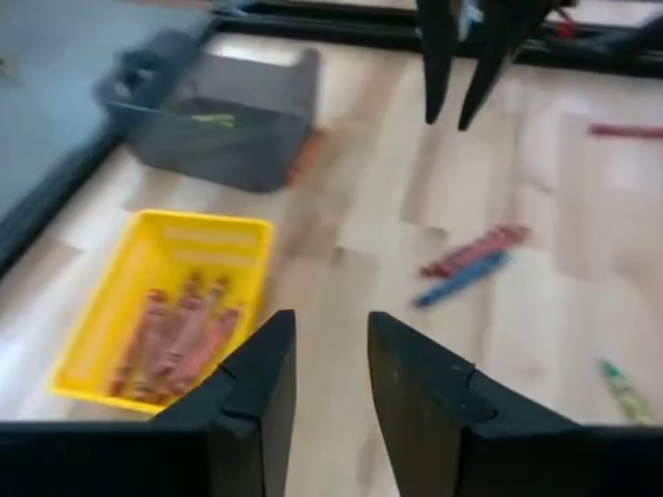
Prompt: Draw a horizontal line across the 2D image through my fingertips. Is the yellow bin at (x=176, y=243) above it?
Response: Yes.

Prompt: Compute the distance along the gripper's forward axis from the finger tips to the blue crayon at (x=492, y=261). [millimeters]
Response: 240 mm or so.

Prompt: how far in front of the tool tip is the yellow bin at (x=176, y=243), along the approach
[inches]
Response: Roughly 10.0 in.

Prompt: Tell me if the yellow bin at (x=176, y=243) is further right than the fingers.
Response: no

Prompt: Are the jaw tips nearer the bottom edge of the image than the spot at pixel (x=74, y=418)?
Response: No.

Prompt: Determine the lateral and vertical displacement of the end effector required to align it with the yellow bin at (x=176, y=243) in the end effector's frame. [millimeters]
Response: In the gripper's frame, pointing the fingers straight at the yellow bin at (x=176, y=243) calls for a shift of 107 mm to the left and 64 mm down.

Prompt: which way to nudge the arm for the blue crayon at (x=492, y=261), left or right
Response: Right, no doubt.

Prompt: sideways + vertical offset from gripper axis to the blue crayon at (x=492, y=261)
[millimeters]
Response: Move 150 mm to the right and 74 mm down.

